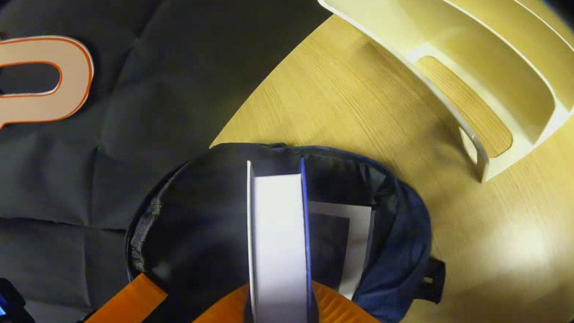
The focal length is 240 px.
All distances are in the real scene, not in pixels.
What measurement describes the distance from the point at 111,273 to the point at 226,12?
0.807m

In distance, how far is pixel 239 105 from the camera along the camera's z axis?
595 mm

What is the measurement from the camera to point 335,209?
30.7 cm

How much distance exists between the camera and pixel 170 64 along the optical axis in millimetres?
397

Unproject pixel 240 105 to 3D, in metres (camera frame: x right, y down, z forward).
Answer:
(-0.119, -0.166, 0.596)

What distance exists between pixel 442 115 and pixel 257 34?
0.381 metres

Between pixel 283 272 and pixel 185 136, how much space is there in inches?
22.22

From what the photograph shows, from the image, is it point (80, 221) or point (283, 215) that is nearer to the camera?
point (283, 215)

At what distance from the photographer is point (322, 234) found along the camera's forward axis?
1.017ft

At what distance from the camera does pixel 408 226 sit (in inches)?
9.57

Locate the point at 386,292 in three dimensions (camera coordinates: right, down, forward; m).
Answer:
(0.123, 0.172, 0.226)

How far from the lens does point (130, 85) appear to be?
0.383 meters

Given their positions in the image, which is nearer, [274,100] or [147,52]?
[147,52]

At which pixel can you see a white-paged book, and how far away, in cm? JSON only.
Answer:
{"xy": [279, 266], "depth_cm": 11.5}

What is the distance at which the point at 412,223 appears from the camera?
0.243 meters

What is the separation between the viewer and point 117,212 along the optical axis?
56.9 centimetres

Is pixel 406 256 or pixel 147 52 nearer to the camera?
pixel 406 256

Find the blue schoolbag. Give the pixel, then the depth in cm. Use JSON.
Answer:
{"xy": [388, 237], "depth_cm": 24.6}

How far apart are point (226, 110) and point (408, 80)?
1.425 feet
